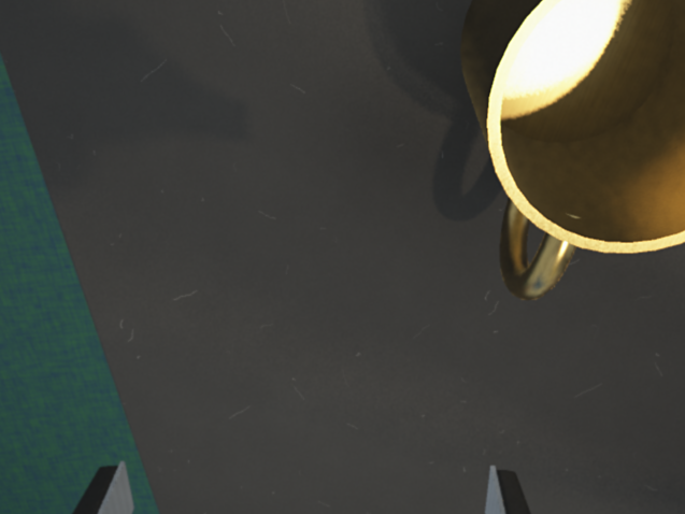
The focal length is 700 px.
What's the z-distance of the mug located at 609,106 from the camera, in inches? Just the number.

10.2

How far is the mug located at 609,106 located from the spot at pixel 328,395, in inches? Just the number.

7.0

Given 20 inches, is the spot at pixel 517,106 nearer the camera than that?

yes

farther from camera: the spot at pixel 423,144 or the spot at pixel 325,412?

spot at pixel 325,412

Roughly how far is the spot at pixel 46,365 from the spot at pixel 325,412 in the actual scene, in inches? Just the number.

51.5

